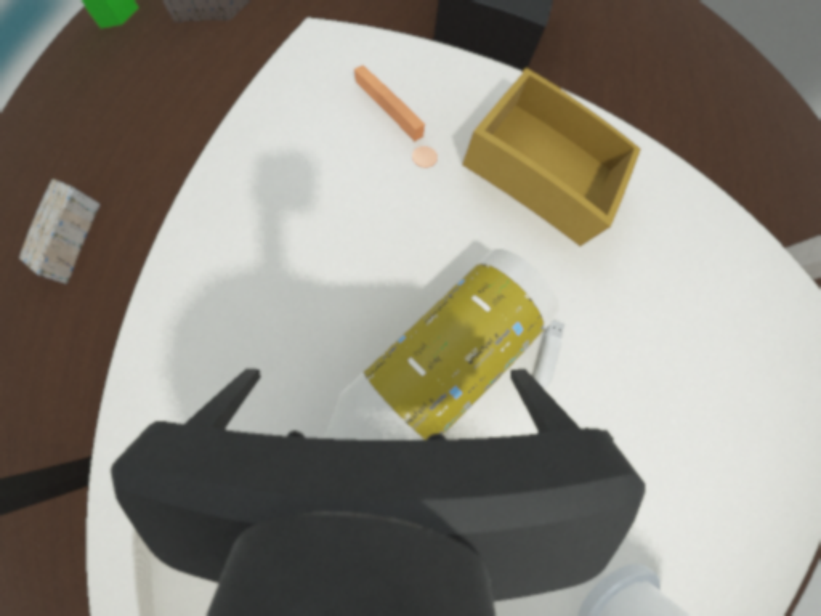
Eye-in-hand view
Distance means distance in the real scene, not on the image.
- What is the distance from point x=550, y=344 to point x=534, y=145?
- 17 cm.
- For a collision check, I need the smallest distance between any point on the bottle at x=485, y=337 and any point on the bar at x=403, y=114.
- 12 cm.
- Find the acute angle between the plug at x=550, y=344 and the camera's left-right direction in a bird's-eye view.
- 72 degrees.
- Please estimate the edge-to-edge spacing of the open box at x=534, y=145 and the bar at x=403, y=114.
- 4 cm.
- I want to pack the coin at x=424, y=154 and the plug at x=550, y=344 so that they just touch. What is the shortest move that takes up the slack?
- 15 cm.
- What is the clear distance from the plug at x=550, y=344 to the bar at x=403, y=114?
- 18 cm.
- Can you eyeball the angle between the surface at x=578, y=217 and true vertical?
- 0 degrees.
